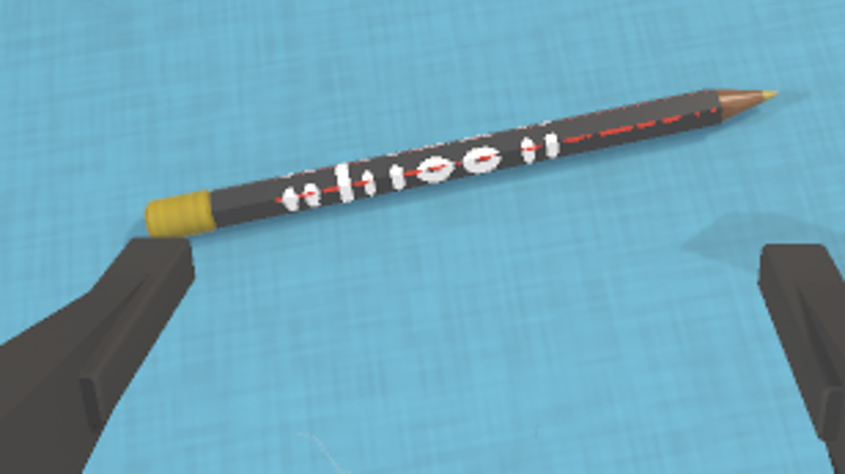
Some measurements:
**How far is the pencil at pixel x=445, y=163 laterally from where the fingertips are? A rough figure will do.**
Left: 1cm

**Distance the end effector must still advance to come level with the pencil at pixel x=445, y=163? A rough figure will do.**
Approx. 6cm

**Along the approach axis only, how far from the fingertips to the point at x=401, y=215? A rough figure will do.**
Approx. 6cm

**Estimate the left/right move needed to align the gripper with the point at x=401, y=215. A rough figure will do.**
Left: 2cm

